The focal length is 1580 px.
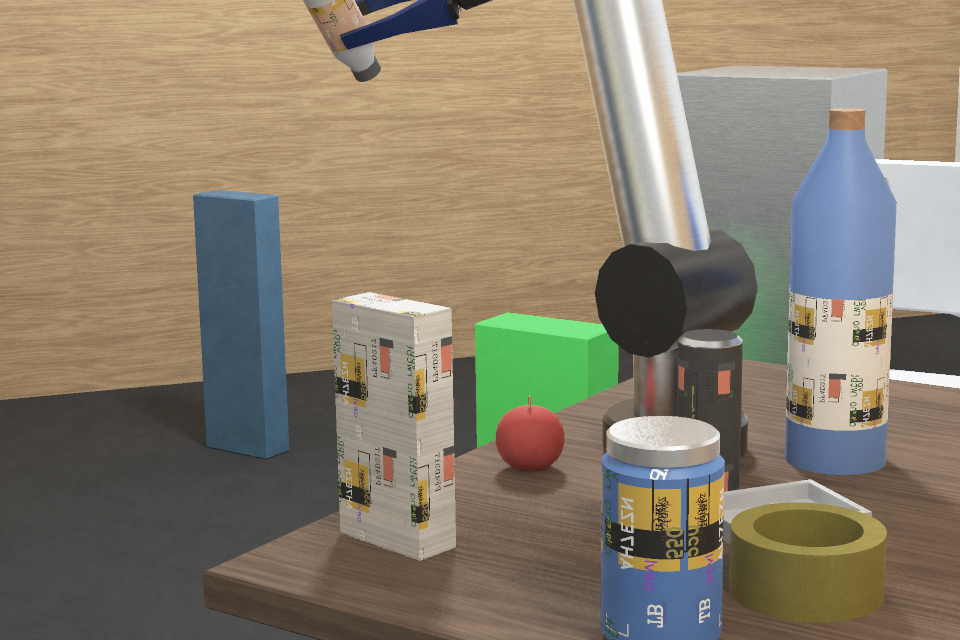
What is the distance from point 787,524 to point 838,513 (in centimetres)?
3.7

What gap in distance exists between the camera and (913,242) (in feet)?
9.362

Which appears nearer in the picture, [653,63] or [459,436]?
[653,63]

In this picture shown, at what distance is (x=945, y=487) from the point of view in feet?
4.360

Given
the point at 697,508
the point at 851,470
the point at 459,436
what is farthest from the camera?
the point at 459,436

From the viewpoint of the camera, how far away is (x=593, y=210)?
197.94 inches

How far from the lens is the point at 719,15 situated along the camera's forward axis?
16.485ft

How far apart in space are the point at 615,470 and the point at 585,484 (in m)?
0.360

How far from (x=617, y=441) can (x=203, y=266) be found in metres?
3.081

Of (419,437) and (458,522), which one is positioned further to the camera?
(458,522)

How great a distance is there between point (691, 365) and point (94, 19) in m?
3.510

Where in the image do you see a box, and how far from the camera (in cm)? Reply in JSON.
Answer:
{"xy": [395, 423], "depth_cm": 117.3}

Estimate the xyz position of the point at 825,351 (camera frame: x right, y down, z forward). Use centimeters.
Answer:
(29.5, 2.7, 134.7)

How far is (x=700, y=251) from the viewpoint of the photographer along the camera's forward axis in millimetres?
1380

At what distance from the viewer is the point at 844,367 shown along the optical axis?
4.412 feet

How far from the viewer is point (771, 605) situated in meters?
1.069

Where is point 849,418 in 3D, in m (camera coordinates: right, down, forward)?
(0.317, 0.085, 1.354)

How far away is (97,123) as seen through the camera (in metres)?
4.504
